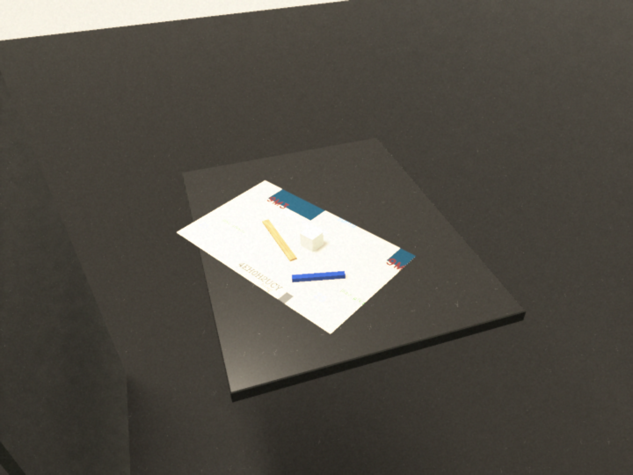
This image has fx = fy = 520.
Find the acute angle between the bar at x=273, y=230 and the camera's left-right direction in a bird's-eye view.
63 deg
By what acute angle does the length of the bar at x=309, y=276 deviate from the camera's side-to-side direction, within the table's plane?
5 deg
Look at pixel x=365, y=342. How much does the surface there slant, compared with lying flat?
0 deg
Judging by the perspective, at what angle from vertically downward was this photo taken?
51 deg
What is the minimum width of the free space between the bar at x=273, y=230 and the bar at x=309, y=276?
52 mm
